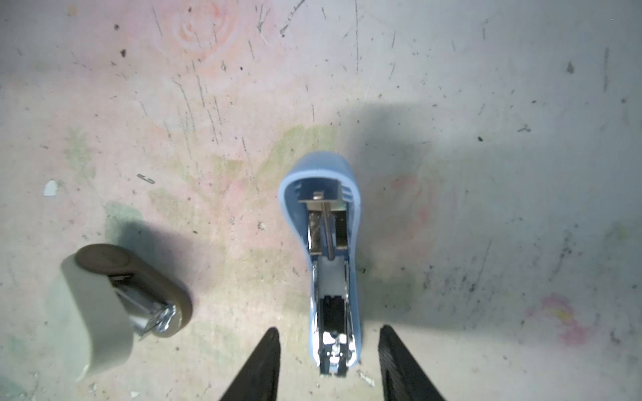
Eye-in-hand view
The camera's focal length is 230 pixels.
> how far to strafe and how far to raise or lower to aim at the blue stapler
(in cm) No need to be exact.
0cm right, 3cm up.
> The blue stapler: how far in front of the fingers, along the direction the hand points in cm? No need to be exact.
2cm.
